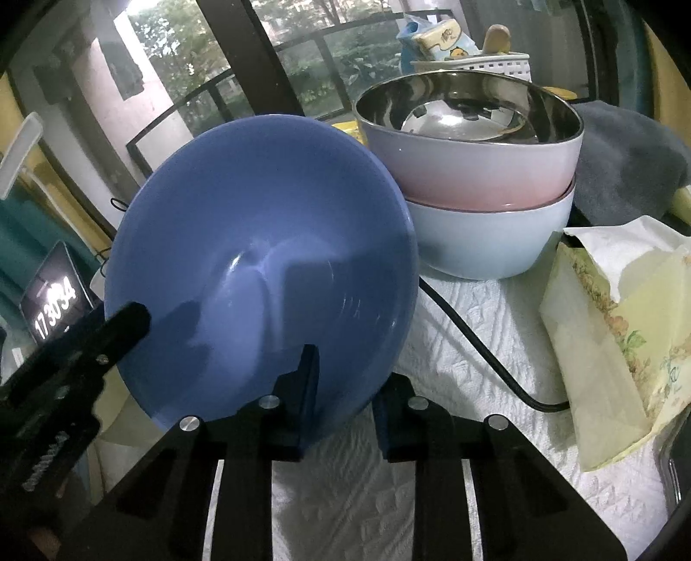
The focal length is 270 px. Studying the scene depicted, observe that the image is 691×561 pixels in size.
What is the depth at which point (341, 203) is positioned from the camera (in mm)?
137

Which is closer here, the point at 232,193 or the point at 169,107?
the point at 232,193

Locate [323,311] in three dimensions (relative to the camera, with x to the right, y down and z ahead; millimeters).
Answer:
(-11, 17, 156)

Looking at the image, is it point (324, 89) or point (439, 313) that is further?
point (324, 89)

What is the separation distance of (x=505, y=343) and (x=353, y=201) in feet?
0.357

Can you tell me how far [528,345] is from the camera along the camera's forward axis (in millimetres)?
111

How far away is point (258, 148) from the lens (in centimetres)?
13.5

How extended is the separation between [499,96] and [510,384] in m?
0.147

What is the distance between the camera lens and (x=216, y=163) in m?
0.138

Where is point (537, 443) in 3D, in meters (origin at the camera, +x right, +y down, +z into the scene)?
(0.089, 0.074, 0.079)

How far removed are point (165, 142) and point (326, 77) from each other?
1214 millimetres

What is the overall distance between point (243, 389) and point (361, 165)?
5.38 inches

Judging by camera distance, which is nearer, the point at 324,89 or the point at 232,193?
the point at 232,193

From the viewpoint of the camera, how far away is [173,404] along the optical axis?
11.0 cm

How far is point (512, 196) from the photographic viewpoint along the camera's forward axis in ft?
0.257

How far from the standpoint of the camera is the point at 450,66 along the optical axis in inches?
5.83

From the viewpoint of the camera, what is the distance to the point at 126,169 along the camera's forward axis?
4.382ft
